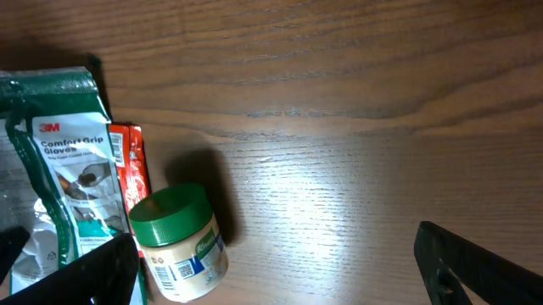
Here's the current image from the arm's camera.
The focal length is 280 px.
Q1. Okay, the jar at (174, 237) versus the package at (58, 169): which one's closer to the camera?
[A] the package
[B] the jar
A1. B

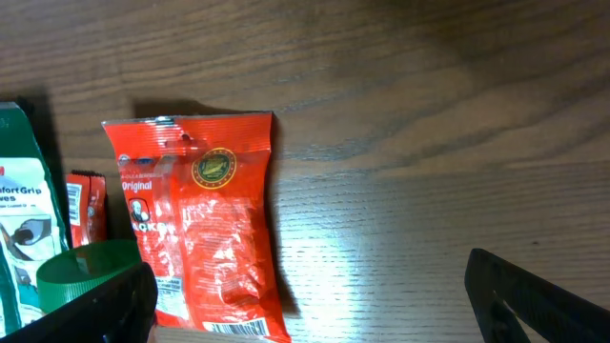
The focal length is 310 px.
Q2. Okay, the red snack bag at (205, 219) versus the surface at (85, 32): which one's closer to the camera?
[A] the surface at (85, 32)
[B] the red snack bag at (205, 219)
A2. B

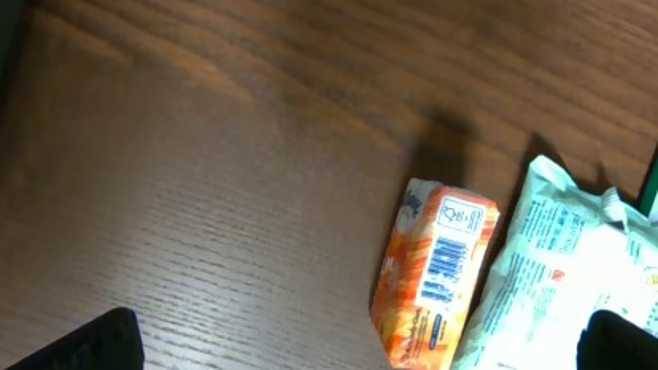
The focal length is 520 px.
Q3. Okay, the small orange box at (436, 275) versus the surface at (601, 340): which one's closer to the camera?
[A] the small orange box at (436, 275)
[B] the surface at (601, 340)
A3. B

